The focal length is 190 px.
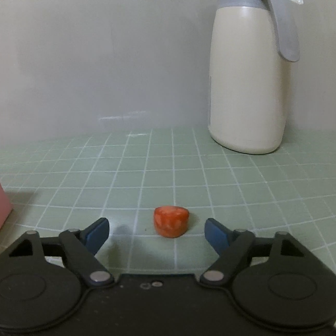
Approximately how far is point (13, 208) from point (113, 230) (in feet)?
0.489

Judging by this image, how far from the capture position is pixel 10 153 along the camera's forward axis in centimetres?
32.4

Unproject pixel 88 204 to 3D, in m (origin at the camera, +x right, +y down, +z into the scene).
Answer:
(-0.085, 0.039, 0.193)

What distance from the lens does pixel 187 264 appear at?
0.133 meters

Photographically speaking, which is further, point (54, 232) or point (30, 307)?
point (54, 232)

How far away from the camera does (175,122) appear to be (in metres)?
0.378

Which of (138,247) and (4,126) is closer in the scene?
(138,247)

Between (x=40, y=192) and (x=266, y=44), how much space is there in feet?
1.111

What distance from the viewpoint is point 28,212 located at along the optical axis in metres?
0.179

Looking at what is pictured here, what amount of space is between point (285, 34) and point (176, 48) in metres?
0.214

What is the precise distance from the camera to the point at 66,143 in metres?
0.327

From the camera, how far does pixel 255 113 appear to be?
228 mm

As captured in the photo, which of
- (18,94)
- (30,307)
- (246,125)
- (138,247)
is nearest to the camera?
(30,307)

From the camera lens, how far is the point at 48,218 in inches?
6.84

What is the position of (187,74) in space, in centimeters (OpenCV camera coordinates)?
(3.7, -17.4, 33.0)

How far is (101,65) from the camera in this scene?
1.053ft

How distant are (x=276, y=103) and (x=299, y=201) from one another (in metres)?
0.128

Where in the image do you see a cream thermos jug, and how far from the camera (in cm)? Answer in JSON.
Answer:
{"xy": [247, 85], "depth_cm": 21.2}
